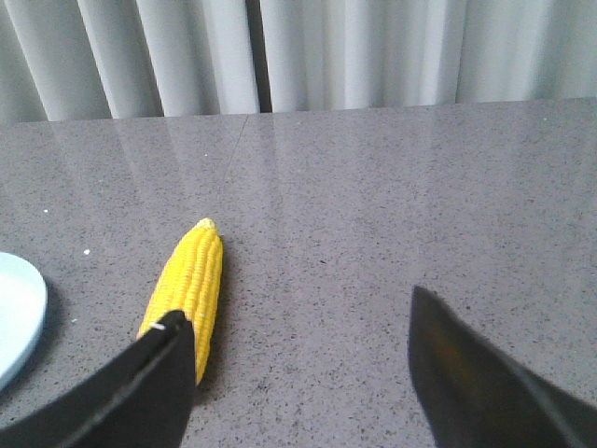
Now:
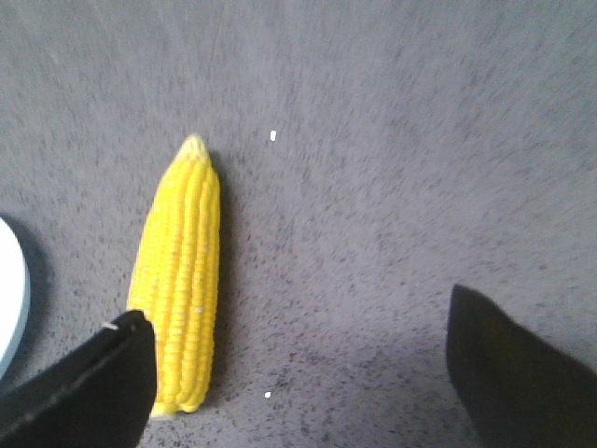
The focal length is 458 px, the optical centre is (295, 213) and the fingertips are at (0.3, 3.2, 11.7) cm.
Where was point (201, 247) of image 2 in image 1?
[206, 278]
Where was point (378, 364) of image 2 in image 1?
[340, 372]
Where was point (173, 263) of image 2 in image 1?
[186, 282]
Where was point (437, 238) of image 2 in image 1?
[389, 289]
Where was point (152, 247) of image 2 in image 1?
[170, 275]
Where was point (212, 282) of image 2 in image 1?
[212, 303]
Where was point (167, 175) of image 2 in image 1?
[185, 236]
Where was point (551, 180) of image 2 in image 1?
[473, 254]
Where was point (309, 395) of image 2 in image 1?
[283, 394]
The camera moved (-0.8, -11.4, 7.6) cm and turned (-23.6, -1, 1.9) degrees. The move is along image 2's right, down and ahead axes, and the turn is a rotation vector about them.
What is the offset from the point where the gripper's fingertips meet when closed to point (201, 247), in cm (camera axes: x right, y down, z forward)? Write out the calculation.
Match in image 1: (206, 278)
Lens distortion: small
With the camera's turn undone = (206, 278) rotated by (23.6, 1, -1.9) degrees = (211, 89)
Disparity in y = 89 - 247 = -158 px
Pixels from centre = 89 - 213 = -124 px
Depth = (focal length · move down - pixels from centre · move ahead) / disparity = (458 · (-11.4) - (-124) · 7.6) / (-158) = (-5221.2 - (-942.4)) / (-158) = -4278.8 / (-158) = 27.1 cm
Right of the camera = (x - centre x) · depth / focal length = (201 - 295) · 27.1 / 458 = -5.6 cm
Down from the camera = (y - centre y) · depth / focal length = (247 - 213) · 27.1 / 458 = 2.0 cm
From the fingertips = (right, down, depth) - fingertips = (-5.6, 2.0, 27.1) - (0.3, 3.2, 11.7) = (-5.9, -1.2, 15.4) cm
Would the fingertips close on that exact spot? no
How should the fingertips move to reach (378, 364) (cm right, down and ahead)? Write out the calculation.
Match in image 1: (340, 372)
Lens distortion: small
With the camera's turn undone = (340, 372) rotated by (23.6, 1, -1.9) degrees = (348, 176)
Disparity in y = 176 - 364 = -188 px
Pixels from centre = 176 - 213 = -37 px
Depth = (focal length · move down - pixels from centre · move ahead) / disparity = (458 · (-11.4) - (-37) · 7.6) / (-188) = (-5221.2 - (-281.2)) / (-188) = -4940 / (-188) = 26.3 cm
Right of the camera = (x - centre x) · depth / focal length = (378 - 295) · 26.3 / 458 = 4.8 cm
Down from the camera = (y - centre y) · depth / focal length = (364 - 213) · 26.3 / 458 = 8.7 cm
From the fingertips = (right, down, depth) - fingertips = (4.8, 8.7, 26.3) - (0.3, 3.2, 11.7) = (4.5, 5.5, 14.6) cm
Would the fingertips close on that exact spot? no
